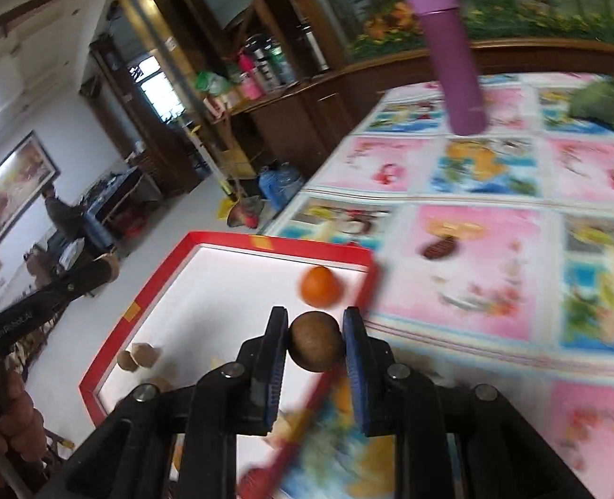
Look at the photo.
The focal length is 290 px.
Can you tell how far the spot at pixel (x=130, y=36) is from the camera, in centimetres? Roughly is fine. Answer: 279 centimetres
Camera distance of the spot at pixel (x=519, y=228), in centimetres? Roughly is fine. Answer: 20 centimetres
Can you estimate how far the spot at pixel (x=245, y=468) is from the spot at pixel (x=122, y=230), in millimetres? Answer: 4269 millimetres
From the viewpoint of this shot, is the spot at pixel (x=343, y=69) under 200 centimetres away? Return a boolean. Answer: True
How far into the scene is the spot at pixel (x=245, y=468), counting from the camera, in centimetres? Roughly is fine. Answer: 16 centimetres
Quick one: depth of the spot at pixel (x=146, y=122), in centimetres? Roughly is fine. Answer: 302 centimetres
